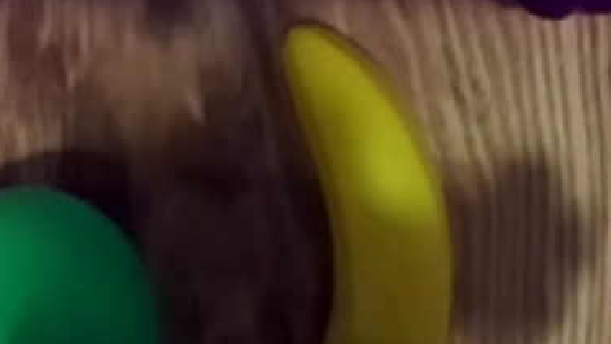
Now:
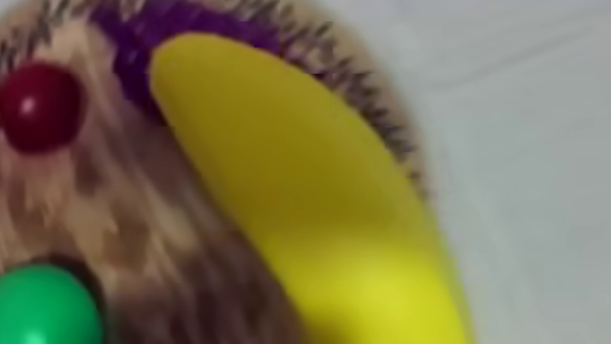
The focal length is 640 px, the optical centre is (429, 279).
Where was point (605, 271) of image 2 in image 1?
out of view
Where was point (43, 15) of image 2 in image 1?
out of view
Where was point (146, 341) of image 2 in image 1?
[213, 326]
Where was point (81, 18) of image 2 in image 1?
out of view
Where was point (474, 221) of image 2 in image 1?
out of view
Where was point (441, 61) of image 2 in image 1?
out of view
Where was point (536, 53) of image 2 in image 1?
out of view
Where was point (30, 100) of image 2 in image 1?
out of view
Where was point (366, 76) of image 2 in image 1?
out of view
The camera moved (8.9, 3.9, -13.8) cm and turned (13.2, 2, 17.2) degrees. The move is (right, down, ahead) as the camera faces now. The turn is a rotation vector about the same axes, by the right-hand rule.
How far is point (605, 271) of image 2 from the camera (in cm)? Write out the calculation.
In image 1: out of view, so can't triangulate
Estimated depth ≈ 40.6 cm
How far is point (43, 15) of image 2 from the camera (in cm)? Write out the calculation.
In image 1: out of view, so can't triangulate
Estimated depth ≈ 27.3 cm
